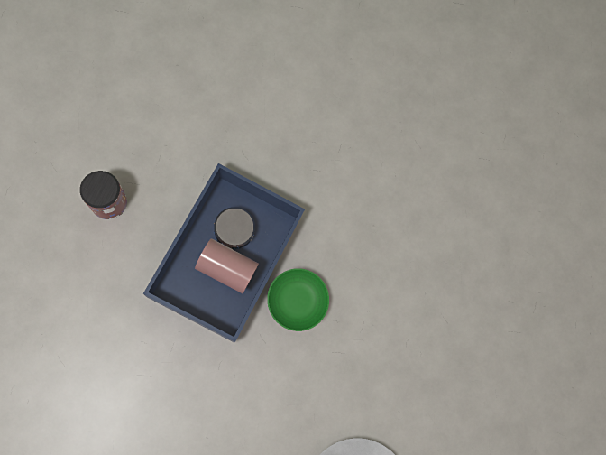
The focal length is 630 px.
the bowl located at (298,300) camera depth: 1.31 m.
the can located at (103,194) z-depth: 1.20 m.
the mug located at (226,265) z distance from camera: 1.21 m.
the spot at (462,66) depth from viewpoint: 1.48 m.
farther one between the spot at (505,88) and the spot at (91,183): The spot at (505,88).
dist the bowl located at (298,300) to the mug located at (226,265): 0.19 m.
